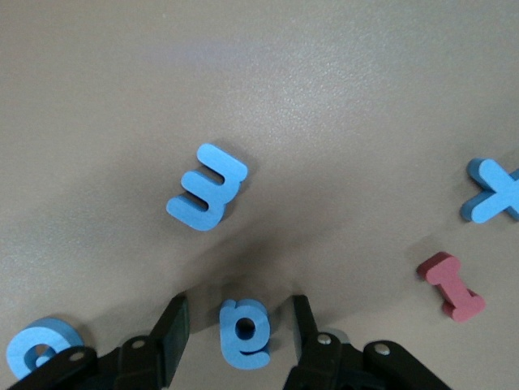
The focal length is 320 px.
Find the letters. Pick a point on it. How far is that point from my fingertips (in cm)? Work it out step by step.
Where the fingertips would meet: pixel (240, 310), depth ≈ 16.4 cm
Letters: pixel (207, 187), depth ≈ 13.7 cm
Ahead = object depth - fingertip depth = 13.7 - 16.4 = -2.7 cm
Right of the fingertips ≈ -1.3 cm
Down from the fingertips ≈ -6.4 cm
Straight-line distance = sqrt(ahead^2 + right^2 + down^2) = sqrt((-2.7)^2 + (-1.3)^2 + (-6.4)^2) = 7.1 cm
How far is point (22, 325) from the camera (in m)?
0.154
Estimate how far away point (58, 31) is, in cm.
13.5
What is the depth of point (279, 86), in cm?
13.9
